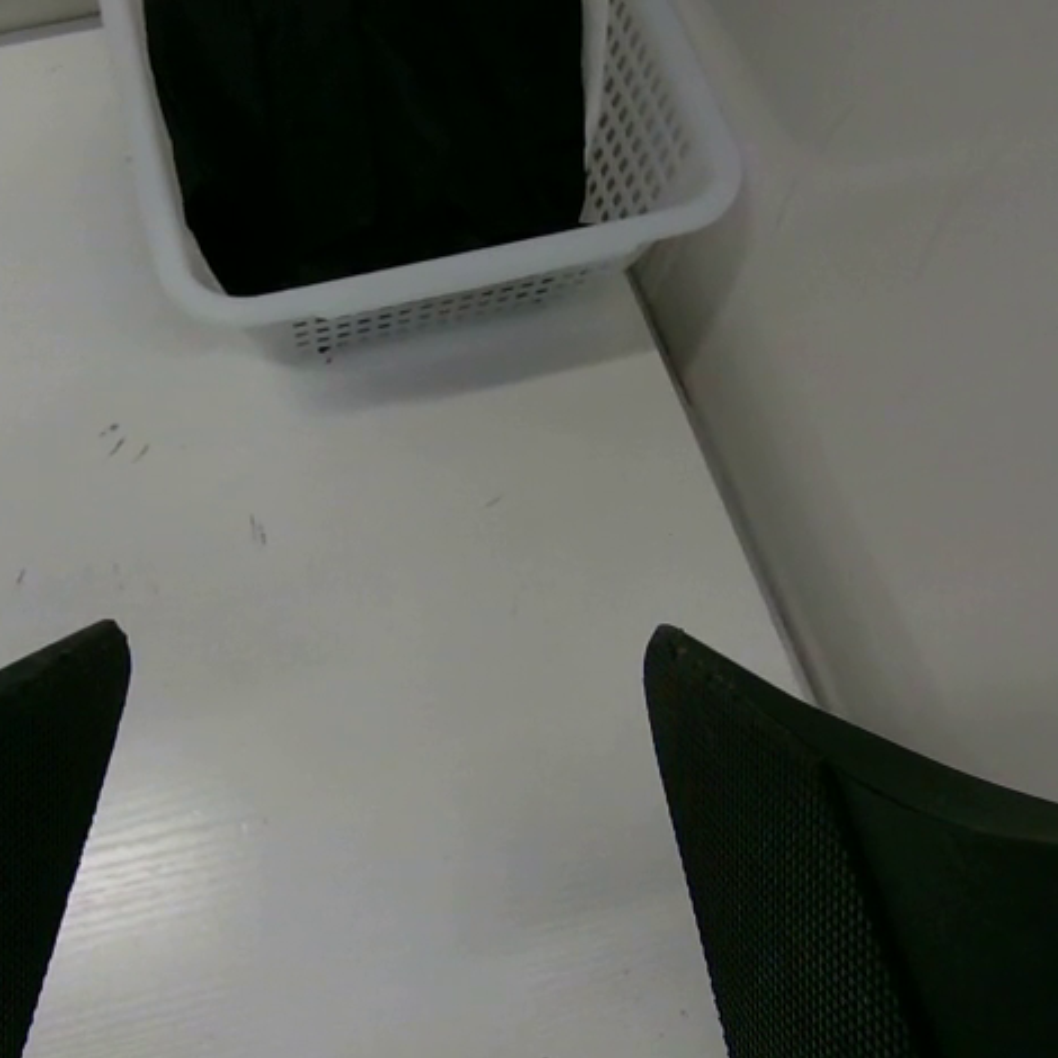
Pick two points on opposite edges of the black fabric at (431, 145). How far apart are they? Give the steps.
Real size ~ 21.4 cm
Opposite edges: (174, 145), (584, 145)
Size in the image = 584 - 174 = 410 px
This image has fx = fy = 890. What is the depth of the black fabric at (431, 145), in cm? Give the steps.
Depth = focal length * real size / size in the image = 890 * 21.4 / 410 = 46.5 cm
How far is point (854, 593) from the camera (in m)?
0.422
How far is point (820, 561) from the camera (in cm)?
44.1
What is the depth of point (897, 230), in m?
0.334
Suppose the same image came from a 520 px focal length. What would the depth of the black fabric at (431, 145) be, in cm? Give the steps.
Depth = focal length * real size / size in the image = 520 * 21.4 / 410 = 27.1 cm
